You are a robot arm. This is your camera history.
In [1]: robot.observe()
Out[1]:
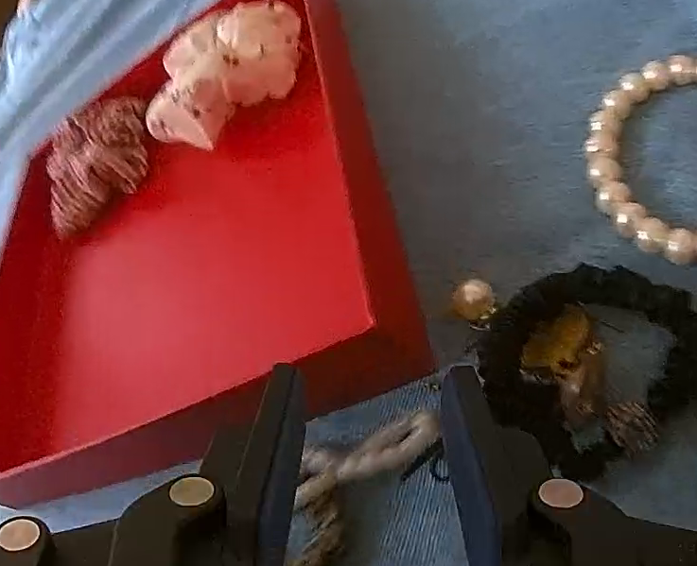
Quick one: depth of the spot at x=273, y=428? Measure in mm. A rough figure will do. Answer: Around 103 mm.
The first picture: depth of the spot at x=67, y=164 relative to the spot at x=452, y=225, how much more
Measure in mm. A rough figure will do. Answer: Around 125 mm.
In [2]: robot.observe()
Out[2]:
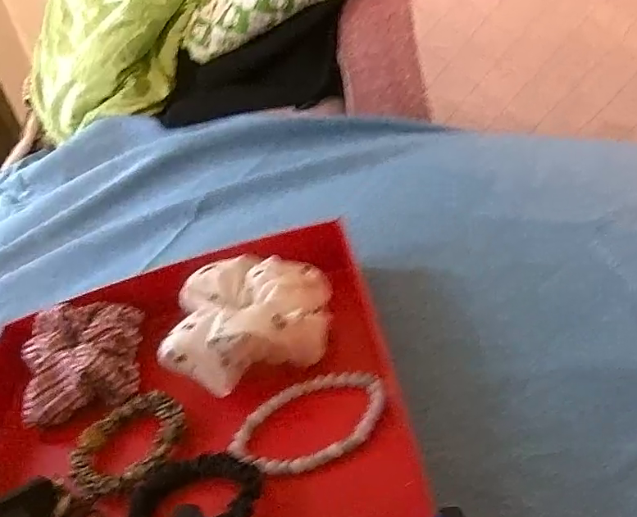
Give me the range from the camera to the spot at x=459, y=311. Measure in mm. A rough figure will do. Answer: Around 257 mm.
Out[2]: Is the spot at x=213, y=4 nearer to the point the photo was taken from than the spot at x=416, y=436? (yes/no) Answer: No.
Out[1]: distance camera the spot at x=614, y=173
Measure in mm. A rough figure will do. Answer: Around 154 mm.
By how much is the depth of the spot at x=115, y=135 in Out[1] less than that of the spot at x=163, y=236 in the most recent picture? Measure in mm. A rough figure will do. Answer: 105 mm.
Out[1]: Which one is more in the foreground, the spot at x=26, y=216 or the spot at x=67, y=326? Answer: The spot at x=67, y=326.
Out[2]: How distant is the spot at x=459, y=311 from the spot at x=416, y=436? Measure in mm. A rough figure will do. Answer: Around 81 mm.
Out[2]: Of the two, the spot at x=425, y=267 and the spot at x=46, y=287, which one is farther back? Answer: The spot at x=46, y=287.
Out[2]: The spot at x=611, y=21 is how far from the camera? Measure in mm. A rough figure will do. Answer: Around 390 mm.
